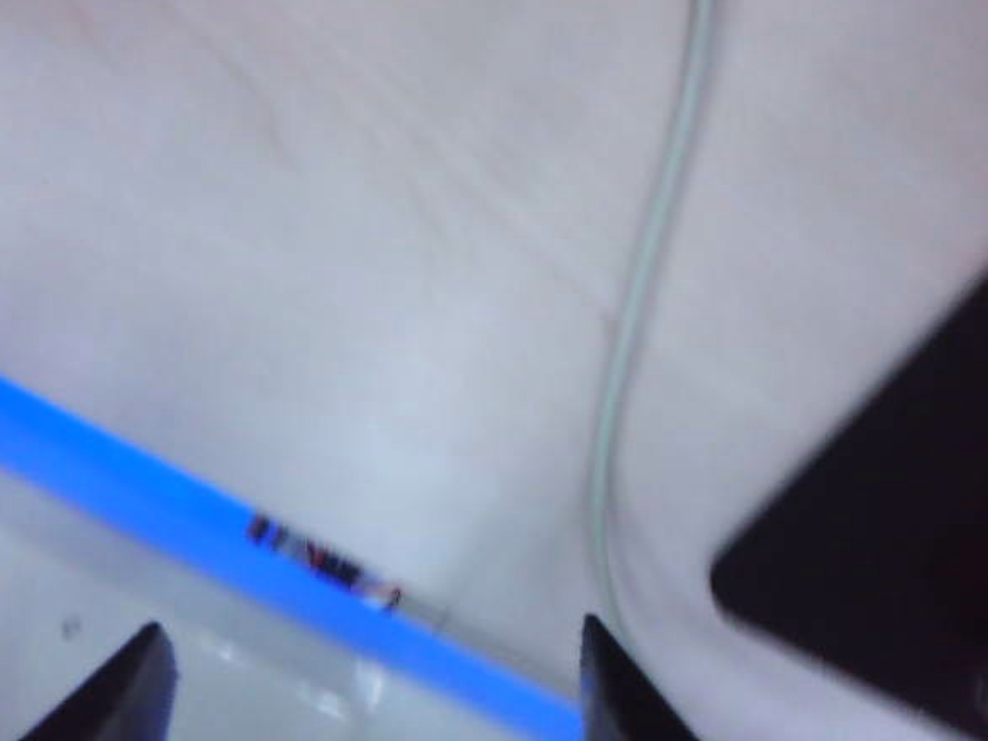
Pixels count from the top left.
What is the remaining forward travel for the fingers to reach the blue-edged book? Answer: 10.1 centimeters.
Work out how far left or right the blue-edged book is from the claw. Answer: Left: 7.9 centimeters.
